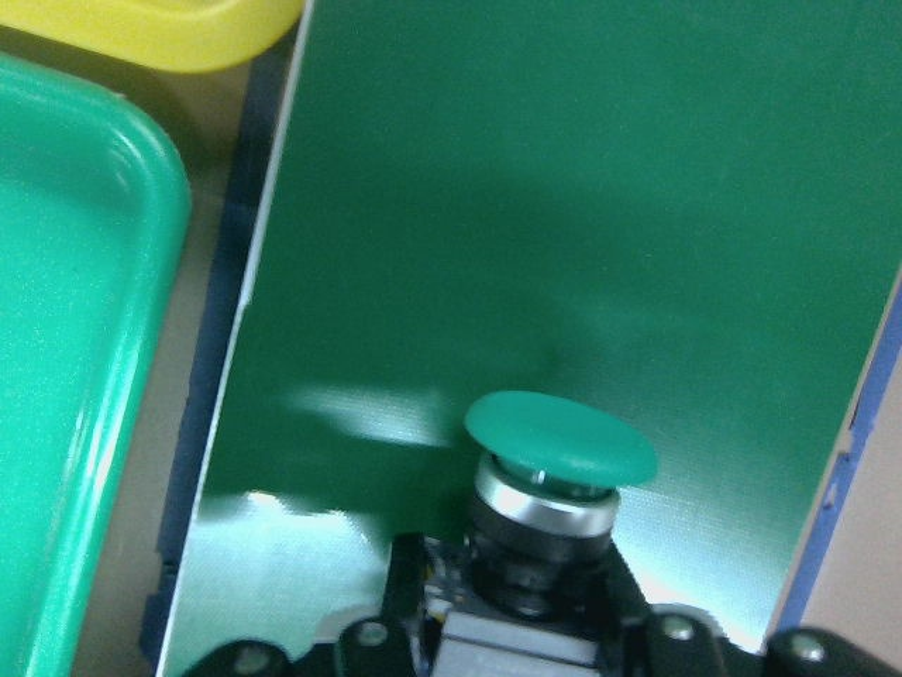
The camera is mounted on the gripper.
Determine the length of the green-capped button.
=> ~3.9 cm.
In this picture, how far from the camera is the green-capped button?
=> ~12.9 cm.
